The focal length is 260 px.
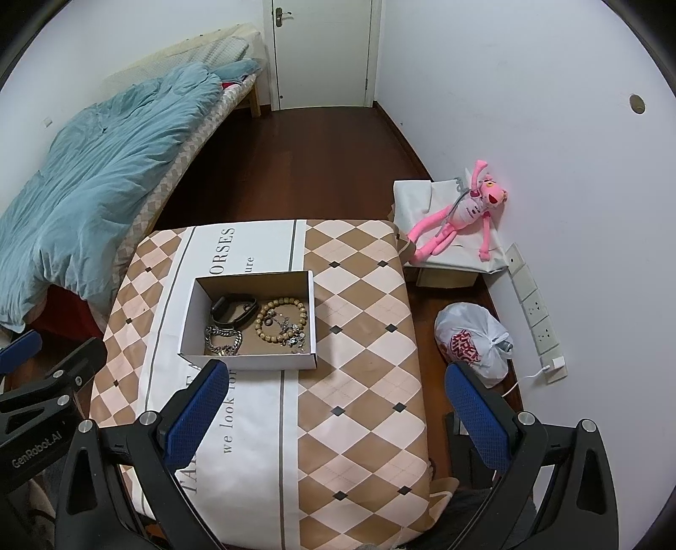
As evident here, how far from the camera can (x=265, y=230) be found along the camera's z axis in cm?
49.0

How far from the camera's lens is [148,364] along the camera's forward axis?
0.334 metres

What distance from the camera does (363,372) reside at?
13.75 inches

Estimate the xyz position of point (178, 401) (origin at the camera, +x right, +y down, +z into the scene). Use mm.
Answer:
(-56, 40, 73)

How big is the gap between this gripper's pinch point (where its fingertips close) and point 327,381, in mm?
232

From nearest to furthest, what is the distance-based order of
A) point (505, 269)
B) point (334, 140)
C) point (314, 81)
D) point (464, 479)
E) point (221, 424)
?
1. point (221, 424)
2. point (464, 479)
3. point (505, 269)
4. point (334, 140)
5. point (314, 81)

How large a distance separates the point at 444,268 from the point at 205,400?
0.801m

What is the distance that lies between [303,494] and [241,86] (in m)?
1.914

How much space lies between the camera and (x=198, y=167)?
4.679 ft

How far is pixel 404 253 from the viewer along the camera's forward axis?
59.8cm

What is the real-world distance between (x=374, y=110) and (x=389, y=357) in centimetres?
240.8

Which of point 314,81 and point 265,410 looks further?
point 314,81

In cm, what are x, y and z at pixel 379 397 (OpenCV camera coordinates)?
(5.8, 14.9, 33.0)

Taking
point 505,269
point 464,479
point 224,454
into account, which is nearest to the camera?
point 224,454

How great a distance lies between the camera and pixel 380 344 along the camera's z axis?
37.2 cm

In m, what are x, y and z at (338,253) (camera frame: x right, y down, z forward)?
(0.003, -0.061, 0.463)

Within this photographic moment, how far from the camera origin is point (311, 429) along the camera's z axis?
0.305 metres

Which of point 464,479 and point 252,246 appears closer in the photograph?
point 252,246

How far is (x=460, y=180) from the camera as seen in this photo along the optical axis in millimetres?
884

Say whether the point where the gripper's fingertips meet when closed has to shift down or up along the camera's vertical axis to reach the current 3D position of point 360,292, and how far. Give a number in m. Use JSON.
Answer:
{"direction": "up", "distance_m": 0.029}

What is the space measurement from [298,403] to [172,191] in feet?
2.480

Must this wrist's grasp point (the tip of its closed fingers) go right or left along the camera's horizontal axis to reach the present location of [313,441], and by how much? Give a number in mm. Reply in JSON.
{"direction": "left", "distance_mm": 32}

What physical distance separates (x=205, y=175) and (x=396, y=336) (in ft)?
5.071

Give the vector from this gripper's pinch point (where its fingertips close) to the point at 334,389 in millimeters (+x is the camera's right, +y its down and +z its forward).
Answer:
(-4, 102, 206)

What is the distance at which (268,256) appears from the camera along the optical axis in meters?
0.457

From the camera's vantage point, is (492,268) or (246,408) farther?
(492,268)
